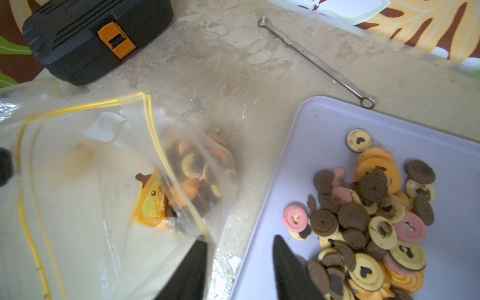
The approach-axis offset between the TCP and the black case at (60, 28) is 26.7 cm.
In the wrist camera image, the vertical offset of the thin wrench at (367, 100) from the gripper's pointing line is 3.8 cm up.
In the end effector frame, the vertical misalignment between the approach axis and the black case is 13.0 cm up.
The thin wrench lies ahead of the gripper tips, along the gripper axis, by 18.7 cm.
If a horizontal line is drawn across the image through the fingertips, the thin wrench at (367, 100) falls above it.
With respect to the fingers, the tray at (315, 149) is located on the right.
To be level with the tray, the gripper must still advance 15.5 cm.
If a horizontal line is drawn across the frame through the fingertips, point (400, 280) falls below it.
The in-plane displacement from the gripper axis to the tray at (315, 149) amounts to 10.9 cm right and 2.0 cm down.
